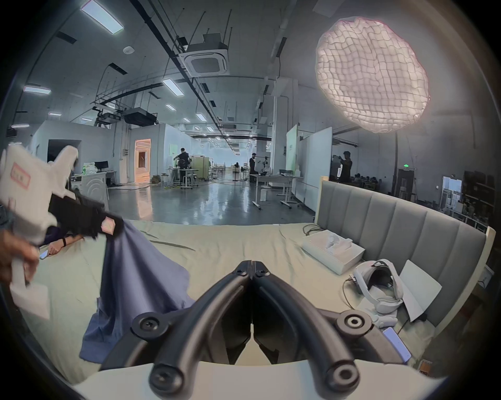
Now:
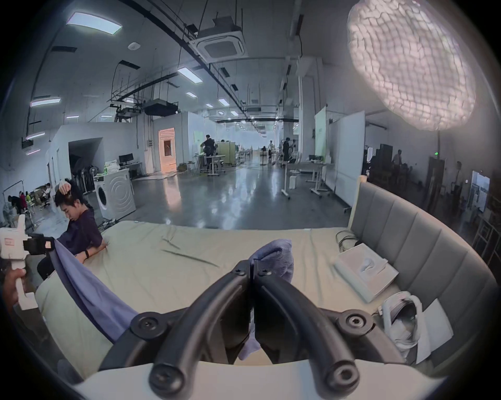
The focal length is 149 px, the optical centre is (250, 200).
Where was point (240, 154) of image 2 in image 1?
[213, 170]
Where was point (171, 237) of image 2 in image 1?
[148, 229]
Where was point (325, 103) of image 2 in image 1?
[297, 122]
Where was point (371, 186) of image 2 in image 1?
[331, 183]
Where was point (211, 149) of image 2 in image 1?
[185, 163]
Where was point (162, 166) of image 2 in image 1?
[136, 177]
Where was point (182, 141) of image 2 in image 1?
[158, 152]
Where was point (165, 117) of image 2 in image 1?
[143, 127]
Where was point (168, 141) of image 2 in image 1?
[143, 153]
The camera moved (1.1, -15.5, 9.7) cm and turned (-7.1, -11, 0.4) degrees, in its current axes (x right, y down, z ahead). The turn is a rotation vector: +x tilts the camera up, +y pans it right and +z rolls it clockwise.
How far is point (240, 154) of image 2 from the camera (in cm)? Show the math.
In image 1: (213, 170)
Lens distortion: small
With the camera's turn undone = (213, 170) rotated by (7.1, 11, -0.4) degrees = (241, 151)
Disparity in y = 151 - 154 = -3 px, too small to triangulate
Estimated depth ≈ 649.6 cm
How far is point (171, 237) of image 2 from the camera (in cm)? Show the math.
In image 1: (148, 229)
Lens distortion: too large to triangulate
Estimated depth ≈ 88.9 cm
